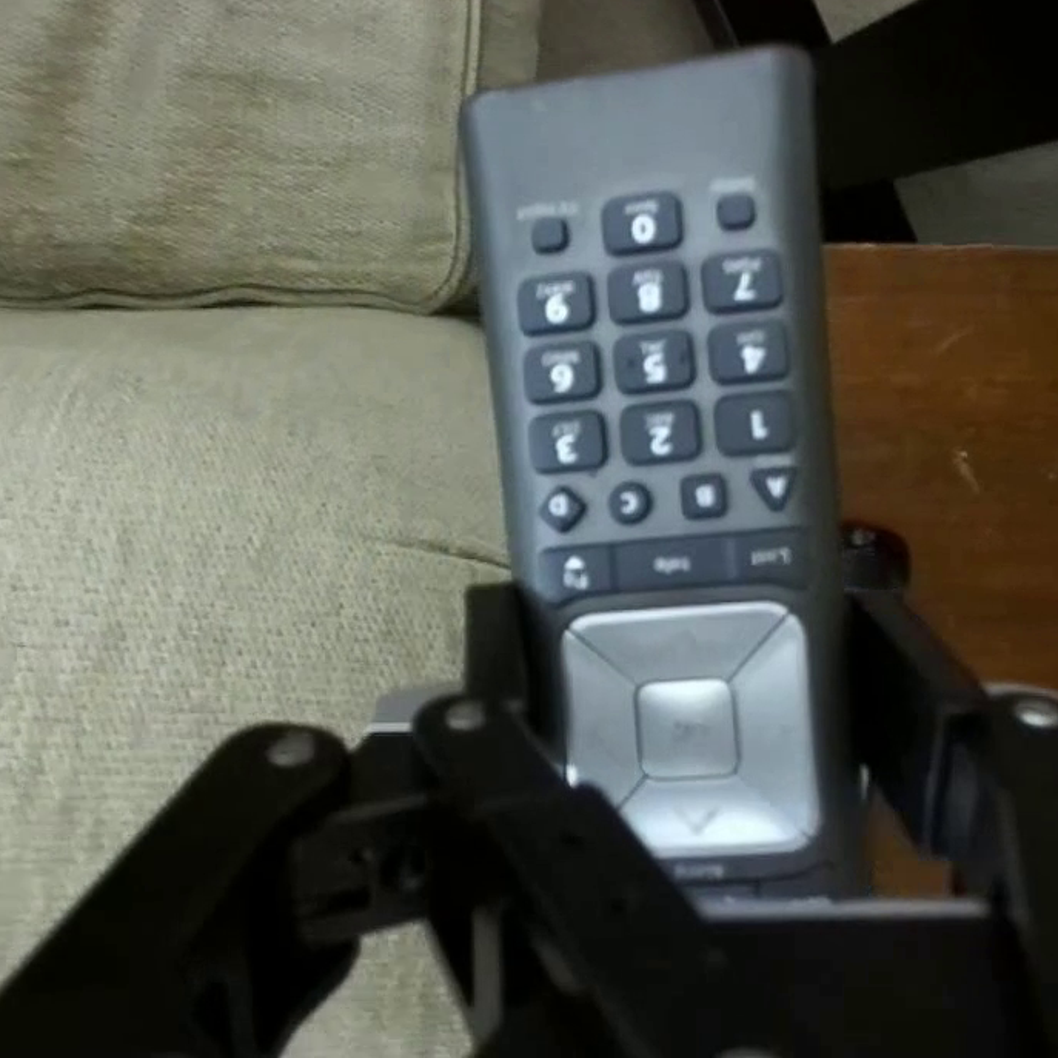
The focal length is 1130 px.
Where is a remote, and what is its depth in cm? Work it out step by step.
Position in the image: (641, 170)
Endpoints: (504, 492), (834, 469)
Size in the image = sqrt((834 - 504)**2 + (492 - 469)**2) = 331 px
Real size ~ 4.5 cm
Depth = focal length * real size / size in the image = 1130 * 4.5 / 331 = 15.4 cm
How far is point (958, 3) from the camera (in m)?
0.625
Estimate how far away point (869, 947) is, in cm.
9.2
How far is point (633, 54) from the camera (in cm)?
93.0
